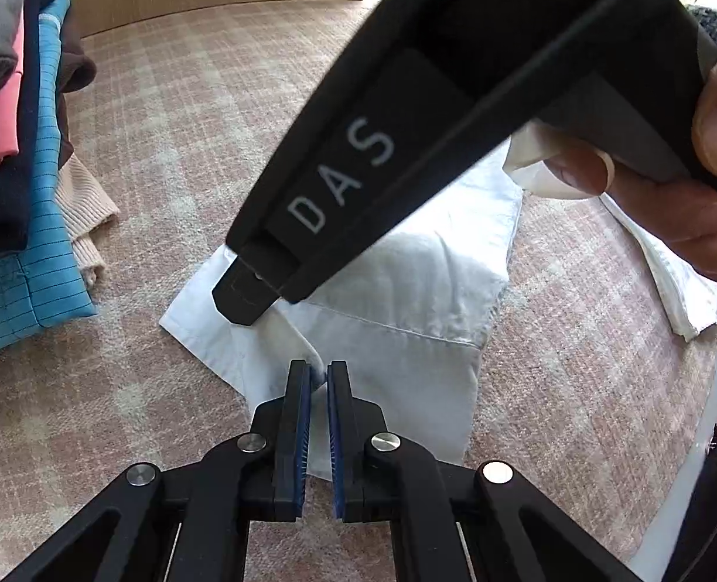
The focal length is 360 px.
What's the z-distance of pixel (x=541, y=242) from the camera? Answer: 23.5 cm
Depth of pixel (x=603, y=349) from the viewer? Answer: 20.7 cm
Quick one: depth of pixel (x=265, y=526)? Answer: 12.0 cm
